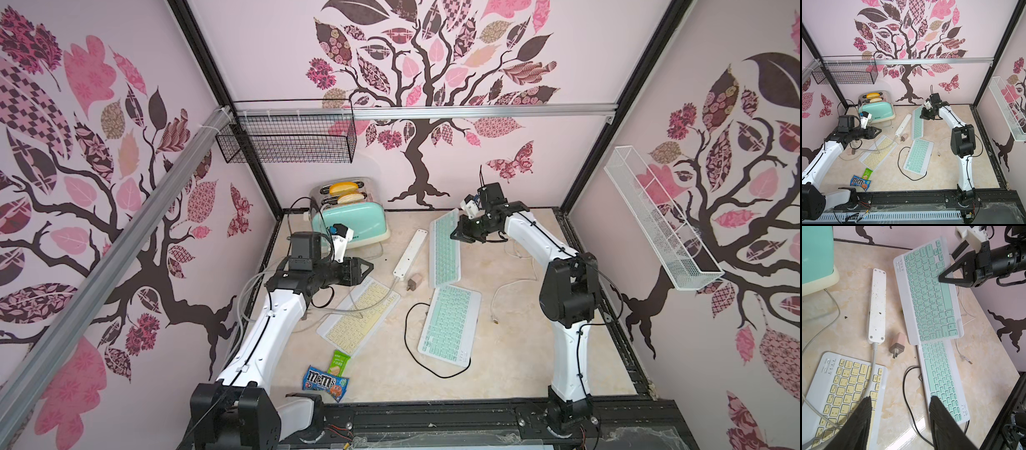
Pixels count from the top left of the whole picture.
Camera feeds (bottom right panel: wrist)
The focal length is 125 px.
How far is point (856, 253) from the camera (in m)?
0.407
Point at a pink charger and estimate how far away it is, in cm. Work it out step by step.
Pixel: (897, 344)
Opposite edges: (893, 358), (902, 333)
Size in pixels = √((902 - 893)² + (358 - 333)²) = 27 px
Physical size ≈ 6.5 cm
Depth = focal length · physical size / size in pixels = 125 · 6.5 / 27 = 30.1 cm
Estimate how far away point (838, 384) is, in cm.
25.9
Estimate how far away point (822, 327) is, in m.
0.285
